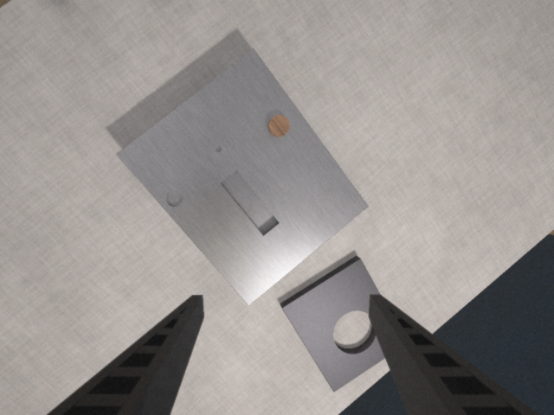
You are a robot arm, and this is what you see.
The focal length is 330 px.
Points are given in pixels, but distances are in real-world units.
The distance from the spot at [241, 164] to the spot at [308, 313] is 171 millimetres.
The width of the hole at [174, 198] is 14 millimetres.
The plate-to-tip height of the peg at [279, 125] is 7 millimetres.
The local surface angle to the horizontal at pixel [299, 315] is 0°.
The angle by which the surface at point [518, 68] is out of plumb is 90°.
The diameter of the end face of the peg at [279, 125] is 19 millimetres.
